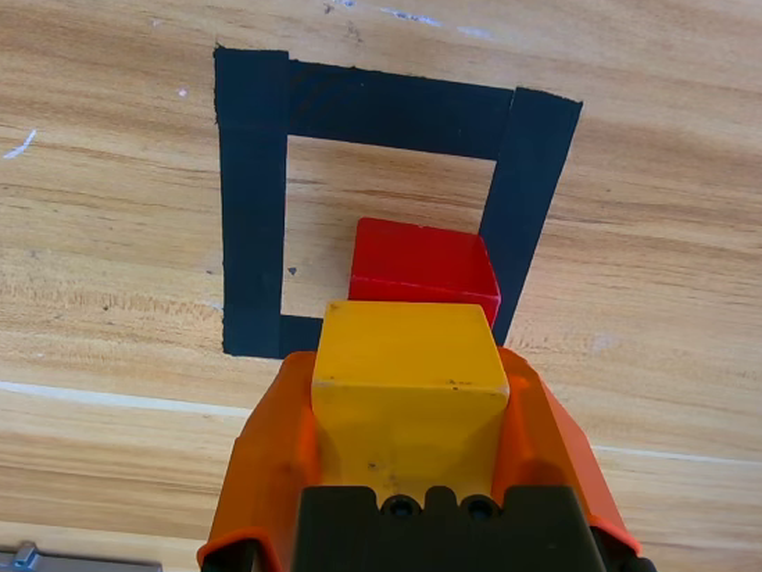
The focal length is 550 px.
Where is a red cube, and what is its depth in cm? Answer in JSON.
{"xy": [404, 263], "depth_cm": 15.0}
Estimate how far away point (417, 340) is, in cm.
12.5
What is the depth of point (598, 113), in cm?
15.3
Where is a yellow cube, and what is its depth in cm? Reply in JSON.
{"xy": [408, 388], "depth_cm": 11.2}
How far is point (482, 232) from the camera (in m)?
0.175
